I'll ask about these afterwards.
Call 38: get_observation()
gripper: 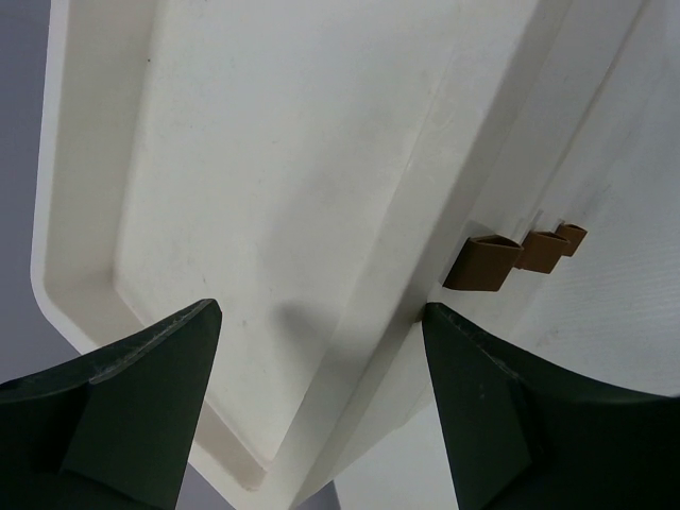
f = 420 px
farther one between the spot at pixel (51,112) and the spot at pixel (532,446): The spot at pixel (51,112)
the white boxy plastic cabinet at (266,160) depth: 0.159 meters
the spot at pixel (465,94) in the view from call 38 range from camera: 0.105 meters
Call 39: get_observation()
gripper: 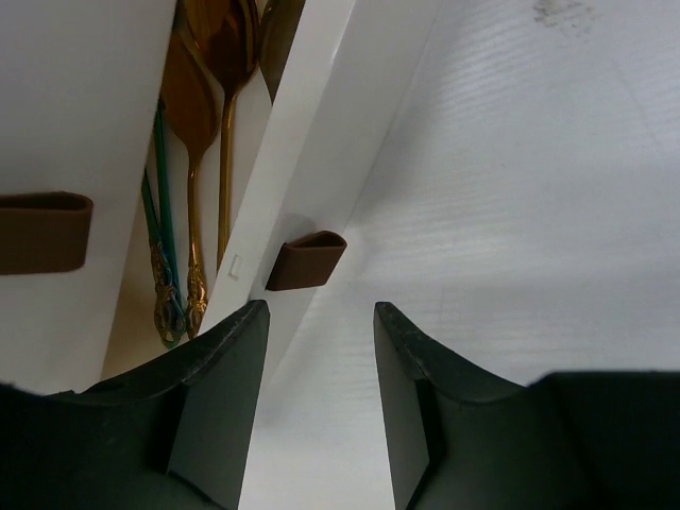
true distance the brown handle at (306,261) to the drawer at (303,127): 0.049 meters
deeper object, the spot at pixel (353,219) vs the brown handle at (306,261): The spot at pixel (353,219)
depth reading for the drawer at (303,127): 0.124 meters
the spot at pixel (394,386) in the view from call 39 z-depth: 0.103 meters
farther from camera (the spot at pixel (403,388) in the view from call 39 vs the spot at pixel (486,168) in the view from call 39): The spot at pixel (486,168) in the view from call 39
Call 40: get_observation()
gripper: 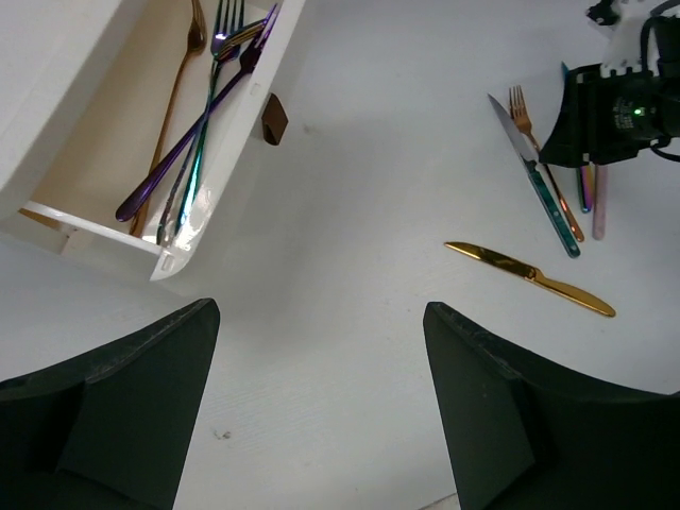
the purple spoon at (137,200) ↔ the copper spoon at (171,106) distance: 0.087 meters
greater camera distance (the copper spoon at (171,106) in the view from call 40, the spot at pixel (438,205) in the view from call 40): The spot at pixel (438,205) in the view from call 40
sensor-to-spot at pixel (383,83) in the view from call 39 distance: 0.150 meters
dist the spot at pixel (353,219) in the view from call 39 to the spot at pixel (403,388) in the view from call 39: 0.119 meters
